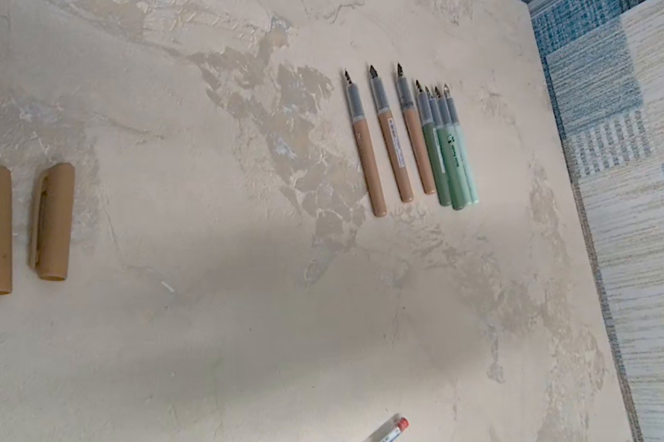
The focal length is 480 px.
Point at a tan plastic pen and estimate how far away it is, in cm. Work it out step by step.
Location: (353, 93)
Opposite edges: (346, 71), (381, 216)
Span in pixels = √((381 - 346)² + (216 - 71)²) = 149 px
Real span ≈ 12.5 cm
Distance = focal length · real span / span in pixels = 480 · 12.5 / 149 = 40.3 cm
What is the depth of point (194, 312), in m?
0.298
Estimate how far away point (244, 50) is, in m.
0.363
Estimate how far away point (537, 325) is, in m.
0.574
